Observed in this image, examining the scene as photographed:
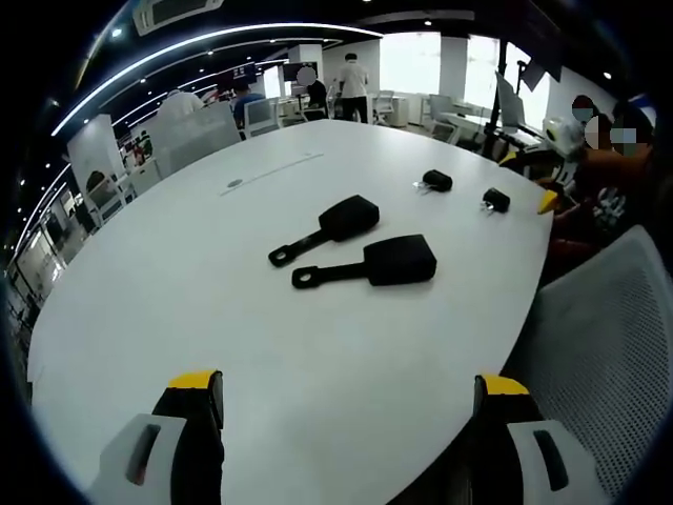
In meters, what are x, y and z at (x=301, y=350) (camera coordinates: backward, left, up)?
(-0.189, 0.042, -0.075)

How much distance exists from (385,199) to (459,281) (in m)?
0.188

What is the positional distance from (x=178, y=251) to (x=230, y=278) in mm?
150

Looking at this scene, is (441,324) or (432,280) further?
(432,280)

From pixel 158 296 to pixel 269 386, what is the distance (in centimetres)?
22.4

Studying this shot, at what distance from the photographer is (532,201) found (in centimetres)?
37.2

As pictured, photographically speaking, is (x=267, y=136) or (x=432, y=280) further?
(x=267, y=136)

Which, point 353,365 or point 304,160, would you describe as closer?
point 353,365

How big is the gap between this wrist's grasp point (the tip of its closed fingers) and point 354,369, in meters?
0.067

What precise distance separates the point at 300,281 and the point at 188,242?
235mm

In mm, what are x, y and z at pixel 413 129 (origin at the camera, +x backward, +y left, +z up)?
(-3369, -1203, 2507)

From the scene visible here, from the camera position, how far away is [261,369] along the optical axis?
176 mm

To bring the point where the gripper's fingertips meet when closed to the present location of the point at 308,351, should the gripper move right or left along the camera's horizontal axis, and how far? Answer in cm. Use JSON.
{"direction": "left", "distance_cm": 3.8}

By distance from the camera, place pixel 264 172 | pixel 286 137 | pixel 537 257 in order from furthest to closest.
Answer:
pixel 286 137 > pixel 264 172 > pixel 537 257

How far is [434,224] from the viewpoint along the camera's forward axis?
0.999 ft

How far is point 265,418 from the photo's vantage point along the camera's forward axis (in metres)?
0.146

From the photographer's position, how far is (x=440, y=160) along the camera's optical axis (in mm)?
492

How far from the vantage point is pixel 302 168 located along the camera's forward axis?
1.508 ft

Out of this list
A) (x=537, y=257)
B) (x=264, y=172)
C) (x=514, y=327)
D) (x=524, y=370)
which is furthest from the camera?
(x=264, y=172)

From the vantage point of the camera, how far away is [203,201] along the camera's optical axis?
404 mm

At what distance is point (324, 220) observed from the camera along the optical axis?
0.285 m

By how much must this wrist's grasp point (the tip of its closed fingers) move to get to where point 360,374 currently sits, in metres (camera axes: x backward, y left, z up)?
(-0.058, -0.007, -0.031)

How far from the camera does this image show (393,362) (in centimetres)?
17.8

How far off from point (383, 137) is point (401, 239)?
22.06 inches

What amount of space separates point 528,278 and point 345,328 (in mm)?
252

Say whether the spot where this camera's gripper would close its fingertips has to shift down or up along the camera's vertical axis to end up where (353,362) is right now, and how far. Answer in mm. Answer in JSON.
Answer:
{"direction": "down", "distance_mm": 23}

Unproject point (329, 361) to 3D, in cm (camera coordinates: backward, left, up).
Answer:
(-18.2, 1.6, -8.1)
